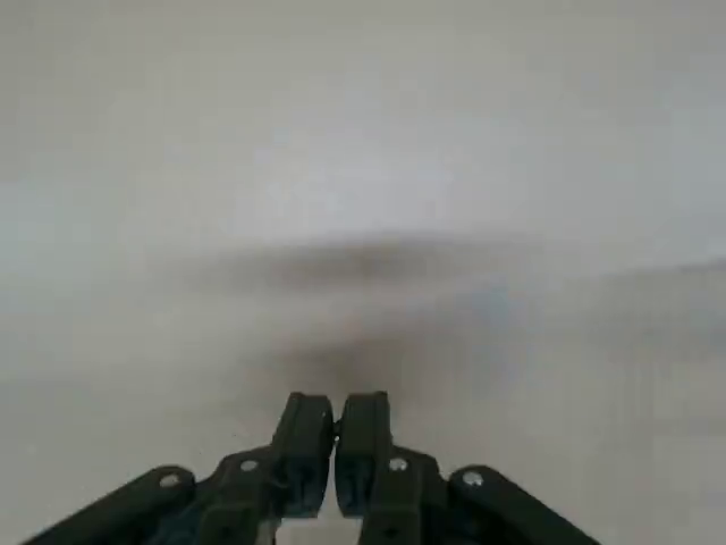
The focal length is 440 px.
Input: Estimate the distance between the camera and the spot at pixel x=428, y=185. Reply in plain English.
Output: From the viewpoint of this photo, the spot at pixel x=428, y=185 is 11.5 inches away.
Input: What distance is the spot at pixel x=75, y=89 from the camera at? Reply in plain English.
Output: The estimated depth of the spot at pixel x=75, y=89 from the camera is 10.9 inches.
Input: what depth is the spot at pixel x=369, y=77 at
Reply in plain English.
Output: The depth of the spot at pixel x=369, y=77 is 11.1 inches.
Input: please estimate depth for the spot at pixel x=114, y=162
Reply in plain English.
Output: In camera coordinates, the spot at pixel x=114, y=162 has a depth of 11.2 inches.
Input: I'd like to know the distance between the spot at pixel x=428, y=185 and the spot at pixel x=338, y=90. Reply in plain English.
Output: distance from the spot at pixel x=428, y=185 to the spot at pixel x=338, y=90 is roughly 3.3 inches
Input: Find the depth of the spot at pixel x=455, y=30. Reply in plain English.
Output: From the look of it, the spot at pixel x=455, y=30 is 11.0 inches from the camera.
Input: What's the camera depth reading for the spot at pixel x=338, y=90? Reply in plain English.
Output: The z-distance from the camera to the spot at pixel x=338, y=90 is 11.1 inches.
Input: At what distance from the camera does the spot at pixel x=142, y=407 appear? Reply in plain English.
Output: The spot at pixel x=142, y=407 appears at a camera distance of 12.0 inches.
